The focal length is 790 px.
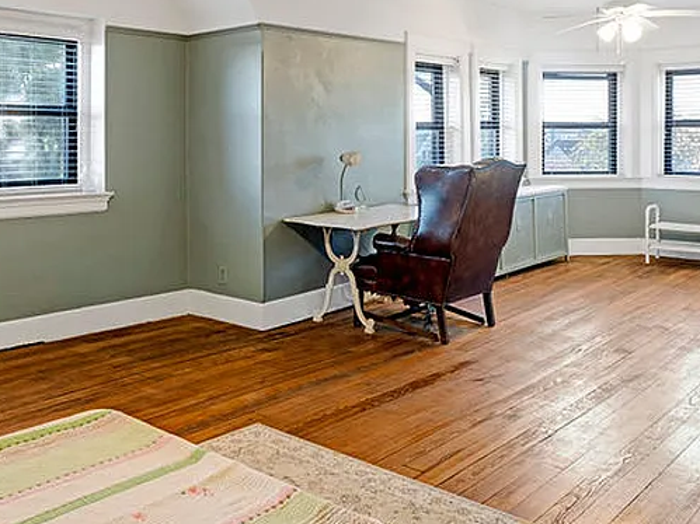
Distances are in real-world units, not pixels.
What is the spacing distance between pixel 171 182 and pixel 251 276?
38.6 inches

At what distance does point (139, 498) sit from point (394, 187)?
5298 millimetres

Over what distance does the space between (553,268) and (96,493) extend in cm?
717

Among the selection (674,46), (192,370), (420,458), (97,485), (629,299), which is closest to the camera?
(97,485)

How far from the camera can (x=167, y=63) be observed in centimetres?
568

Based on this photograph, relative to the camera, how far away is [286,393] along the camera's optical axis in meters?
4.27

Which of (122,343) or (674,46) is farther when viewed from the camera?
(674,46)

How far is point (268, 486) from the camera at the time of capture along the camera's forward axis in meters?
1.87

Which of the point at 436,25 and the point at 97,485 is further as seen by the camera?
the point at 436,25

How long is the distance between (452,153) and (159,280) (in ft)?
10.9

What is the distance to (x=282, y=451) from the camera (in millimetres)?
3467

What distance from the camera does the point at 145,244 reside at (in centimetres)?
568

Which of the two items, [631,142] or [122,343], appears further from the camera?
[631,142]

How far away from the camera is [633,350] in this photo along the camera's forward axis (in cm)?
534

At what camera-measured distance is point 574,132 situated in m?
9.22

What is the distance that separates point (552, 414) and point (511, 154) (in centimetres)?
517

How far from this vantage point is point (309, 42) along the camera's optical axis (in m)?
5.75

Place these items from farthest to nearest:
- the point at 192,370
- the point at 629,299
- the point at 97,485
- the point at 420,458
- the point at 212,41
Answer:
the point at 629,299 → the point at 212,41 → the point at 192,370 → the point at 420,458 → the point at 97,485

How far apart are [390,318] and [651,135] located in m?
4.74

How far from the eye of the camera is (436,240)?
522 centimetres

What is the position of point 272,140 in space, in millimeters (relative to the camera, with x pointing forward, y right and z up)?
(5528, -569, 874)

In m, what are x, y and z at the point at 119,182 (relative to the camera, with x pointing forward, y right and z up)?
(5.45, -1.67, 0.57)

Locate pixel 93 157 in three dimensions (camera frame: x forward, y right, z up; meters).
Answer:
(5.33, -1.83, 0.74)
